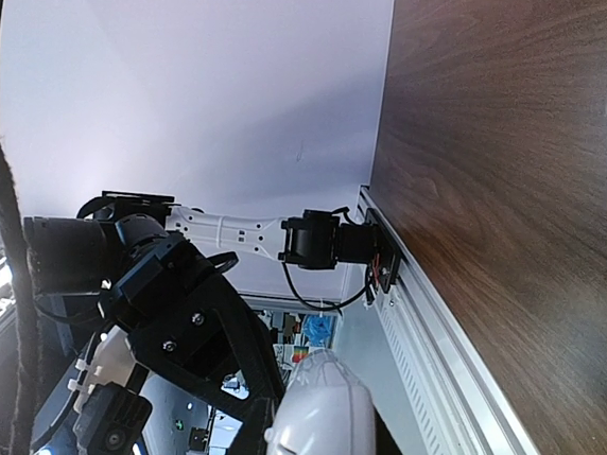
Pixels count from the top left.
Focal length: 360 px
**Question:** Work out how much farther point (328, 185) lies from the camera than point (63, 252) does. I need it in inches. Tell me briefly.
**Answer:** About 21.1 inches further away.

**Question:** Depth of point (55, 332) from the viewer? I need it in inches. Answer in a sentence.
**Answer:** I'd say 118.6 inches.

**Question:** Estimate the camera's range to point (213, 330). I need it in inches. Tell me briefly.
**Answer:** 6.9 inches or so.

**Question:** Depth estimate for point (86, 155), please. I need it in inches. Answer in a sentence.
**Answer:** It's about 28.0 inches away.

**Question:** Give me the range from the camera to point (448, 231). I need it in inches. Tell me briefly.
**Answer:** Estimated at 13.2 inches.

